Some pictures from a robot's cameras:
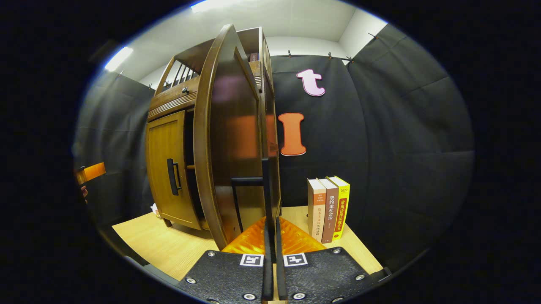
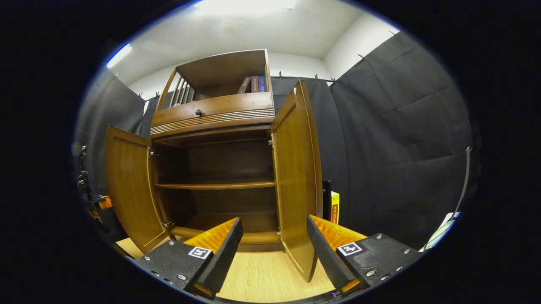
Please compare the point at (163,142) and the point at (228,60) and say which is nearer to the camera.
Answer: the point at (163,142)
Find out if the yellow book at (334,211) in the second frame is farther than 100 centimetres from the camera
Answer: no
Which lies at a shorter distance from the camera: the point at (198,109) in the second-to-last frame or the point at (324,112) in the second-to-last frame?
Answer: the point at (198,109) in the second-to-last frame
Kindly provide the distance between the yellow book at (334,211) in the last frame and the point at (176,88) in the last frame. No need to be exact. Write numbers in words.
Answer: one hundred nineteen centimetres
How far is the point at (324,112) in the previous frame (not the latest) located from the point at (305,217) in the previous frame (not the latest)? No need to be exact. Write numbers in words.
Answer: seventy-seven centimetres
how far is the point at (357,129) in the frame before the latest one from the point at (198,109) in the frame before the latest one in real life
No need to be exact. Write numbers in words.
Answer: ninety-nine centimetres
